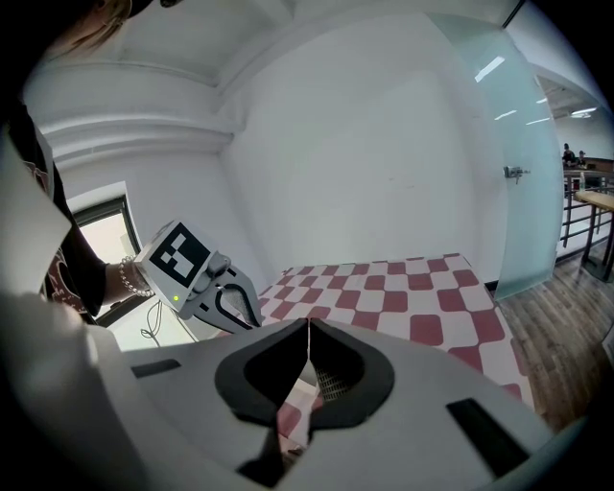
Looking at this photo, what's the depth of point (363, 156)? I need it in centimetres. Point (363, 156) has a depth from the camera of 89.1 centimetres.
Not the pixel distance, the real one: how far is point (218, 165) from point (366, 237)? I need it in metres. From point (218, 165) to point (366, 237) it is 1.775 metres.
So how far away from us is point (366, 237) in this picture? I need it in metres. The camera is separated from point (366, 237) by 1.104 metres.
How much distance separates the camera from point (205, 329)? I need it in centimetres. The depth of point (205, 329) is 100.0 centimetres.
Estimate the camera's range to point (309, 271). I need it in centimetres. Measured from the camera, point (309, 271) is 70.3 centimetres away.
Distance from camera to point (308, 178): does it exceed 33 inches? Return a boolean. true
